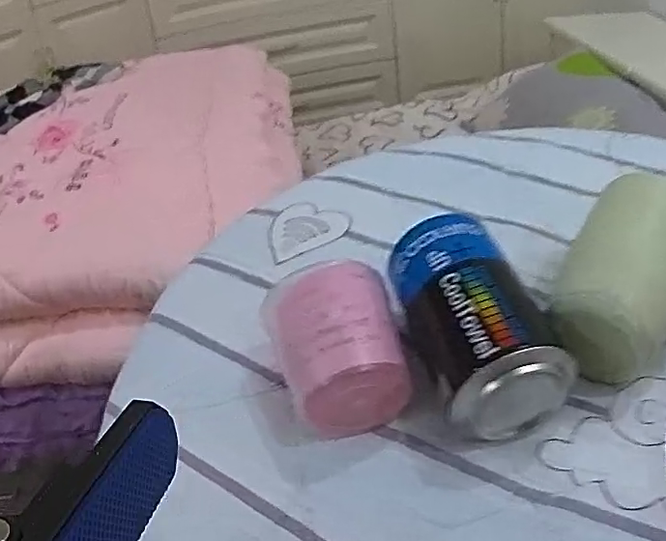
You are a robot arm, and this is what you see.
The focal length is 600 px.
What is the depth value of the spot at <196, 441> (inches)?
12 in
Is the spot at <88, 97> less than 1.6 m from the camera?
yes
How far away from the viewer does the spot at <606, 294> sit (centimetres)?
27 cm
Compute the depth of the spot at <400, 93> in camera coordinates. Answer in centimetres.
207 cm
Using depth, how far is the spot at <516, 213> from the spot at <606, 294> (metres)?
0.17 m
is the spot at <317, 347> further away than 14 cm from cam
yes
